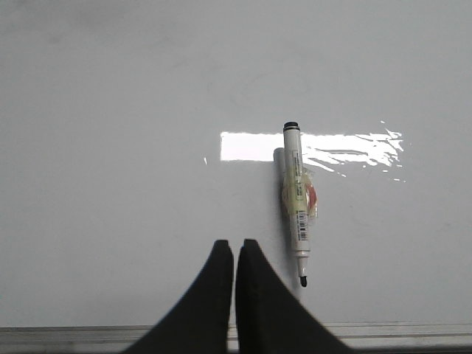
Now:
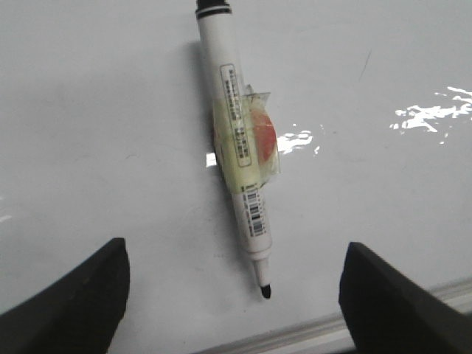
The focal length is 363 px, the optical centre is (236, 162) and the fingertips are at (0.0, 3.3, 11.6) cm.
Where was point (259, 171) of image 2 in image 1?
[306, 205]
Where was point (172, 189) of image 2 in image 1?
[254, 216]
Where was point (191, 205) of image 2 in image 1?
[263, 228]
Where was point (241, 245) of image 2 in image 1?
[291, 248]
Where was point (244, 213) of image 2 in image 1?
[296, 226]
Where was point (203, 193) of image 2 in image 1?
[270, 222]
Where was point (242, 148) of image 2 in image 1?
[299, 190]
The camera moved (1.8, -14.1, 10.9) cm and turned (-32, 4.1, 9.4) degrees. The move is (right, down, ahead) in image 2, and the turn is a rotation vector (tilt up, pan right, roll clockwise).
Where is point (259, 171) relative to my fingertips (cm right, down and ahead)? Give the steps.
In image 1: (306, 205)
Lens distortion: small
Without the rotation = (306, 205) rotated by (32, -4.1, -9.4) degrees = (273, -19)
Disparity in y = -19 − 171 = -190 px
Pixels from centre = -19 − 162 = -181 px
Depth = (focal length × move down − pixels from centre × move ahead) / disparity = (363 × (-14.1) − (-181) × 10.9) / (-190) = (-5118.3 − (-1972.9)) / (-190) = -3145.4 / (-190) = 16.6 cm
Right of the camera = (x − centre x) × depth / focal length = (259 − 236) × 16.6 / 363 = 1.1 cm
Down from the camera = (y − centre y) × depth / focal length = (171 − 162) × 16.6 / 363 = 0.4 cm
Offset = (right, down, depth) − fingertips = (1.1, 0.4, 16.6) − (0.0, 3.3, 11.6) = (1.1, -2.9, 5.0) cm
Would the fingertips close on that exact spot? no
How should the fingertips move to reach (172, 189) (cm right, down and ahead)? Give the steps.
In image 1: (254, 216)
Lens distortion: small
Without the rotation = (254, 216) rotated by (32, -4.1, -9.4) degrees = (219, 3)
Disparity in y = 3 − 189 = -186 px
Pixels from centre = 3 − 162 = -159 px
Depth = (focal length × move down − pixels from centre × move ahead) / disparity = (363 × (-14.1) − (-159) × 10.9) / (-186) = (-5118.3 − (-1733.1)) / (-186) = -3385.2 / (-186) = 18.2 cm
Right of the camera = (x − centre x) × depth / focal length = (172 − 236) × 18.2 / 363 = -3.2 cm
Down from the camera = (y − centre y) × depth / focal length = (189 − 162) × 18.2 / 363 = 1.4 cm
Offset = (right, down, depth) − fingertips = (-3.2, 1.4, 18.2) − (0.0, 3.3, 11.6) = (-3.2, -1.9, 6.6) cm
Would the fingertips close on that exact spot? no
